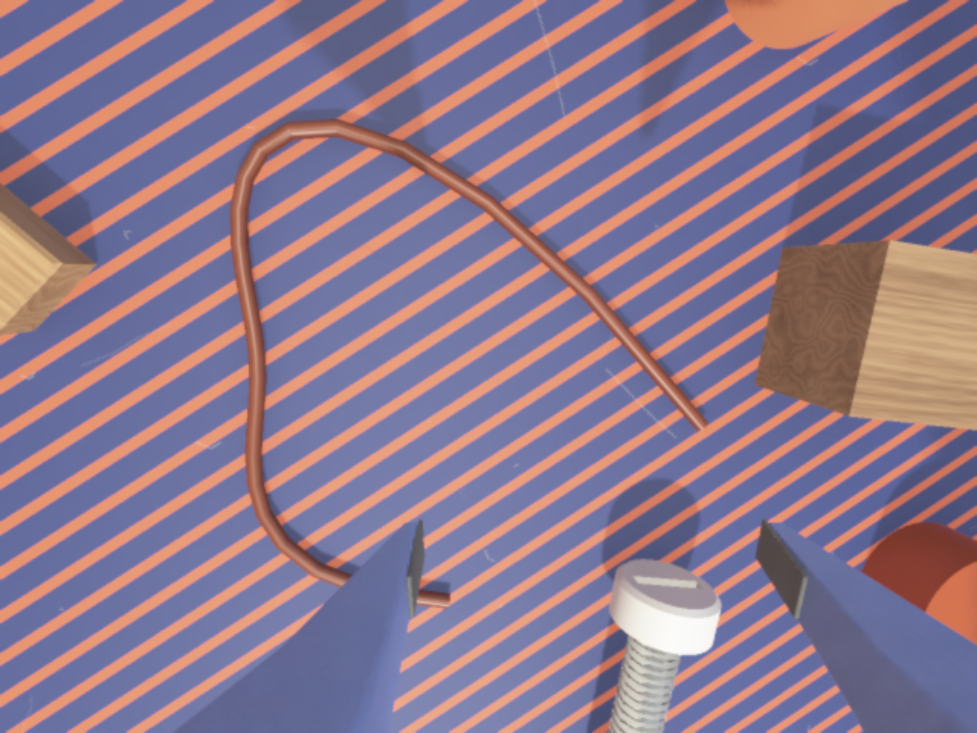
Input: Would the jaws have to travel up or down in the wrist-cam image to be aimed directly at the block located at (875, 332)?
Output: up
Input: how far do the fingers have to go forward to get to the bolt
(Unit: millimeters) Just the number.
Output: 54
Input: In the wrist-mounted camera's picture, how far above or below the tool's aim does the cylinder appear, in millimeters?
Output: down 77
Input: Describe the move, relative to the hand, that would put the fingertips at point (855, 83). (Unit: millimeters)
Output: right 112, up 99, forward 135
Input: How far must the end effector move forward until its tips are level with the cylinder, in millimeters? Just the number.
Output: 82
Input: Tell me whether the cylinder is left or right of the end effector.
Output: right
Input: how much further forward from the gripper tips to the block located at (875, 332)
(Unit: millimeters) Just the number.
Output: 68
Input: Guess how far point (594, 306) is from the lens. (Unit: millimeters) Just the number.
Output: 202
